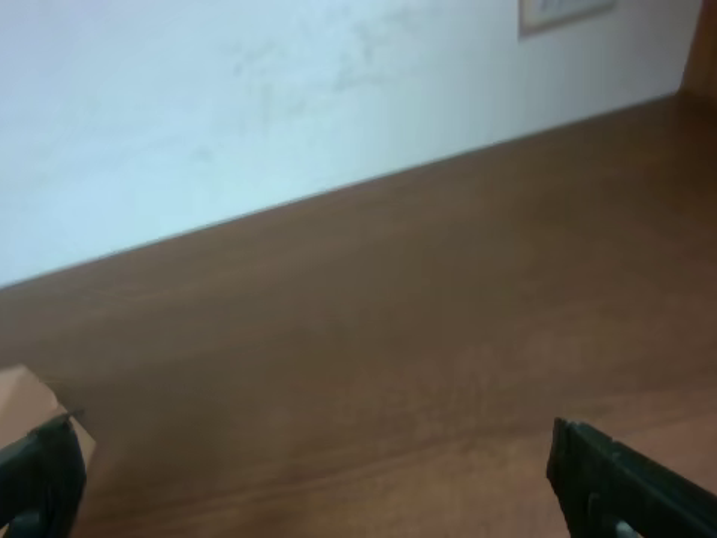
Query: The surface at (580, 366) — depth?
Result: 0.365 m
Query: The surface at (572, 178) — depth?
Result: 0.566 m
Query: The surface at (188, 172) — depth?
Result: 0.608 m
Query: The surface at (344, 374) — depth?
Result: 0.399 m
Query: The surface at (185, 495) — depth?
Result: 0.337 m
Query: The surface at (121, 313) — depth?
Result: 0.528 m
